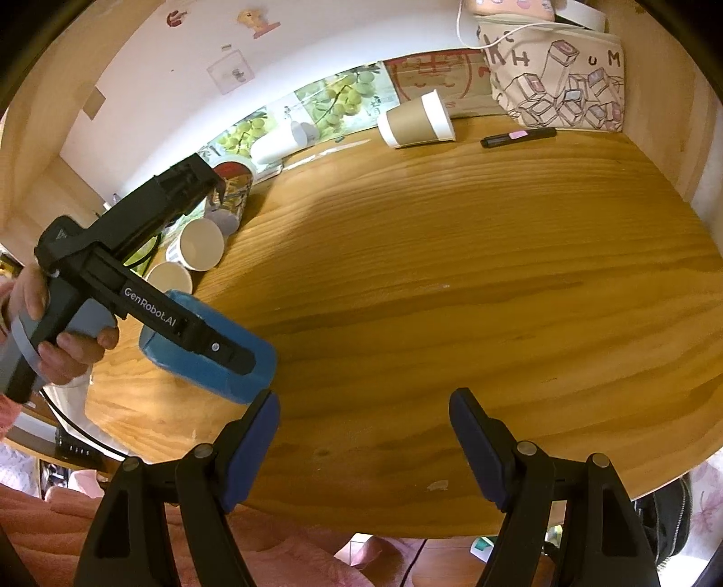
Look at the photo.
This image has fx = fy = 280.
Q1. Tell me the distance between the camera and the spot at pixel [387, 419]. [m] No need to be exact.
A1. 0.18 m.

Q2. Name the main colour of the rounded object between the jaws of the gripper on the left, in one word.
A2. Blue

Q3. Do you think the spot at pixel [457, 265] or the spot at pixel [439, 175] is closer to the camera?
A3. The spot at pixel [457, 265].

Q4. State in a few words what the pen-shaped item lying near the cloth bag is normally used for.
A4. Writing or drawing

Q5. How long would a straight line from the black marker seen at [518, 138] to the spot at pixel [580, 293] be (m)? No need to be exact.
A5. 0.21 m.

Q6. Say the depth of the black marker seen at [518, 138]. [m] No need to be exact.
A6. 0.24 m.

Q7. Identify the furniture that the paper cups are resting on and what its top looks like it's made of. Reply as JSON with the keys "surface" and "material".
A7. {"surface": "table", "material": "wood"}

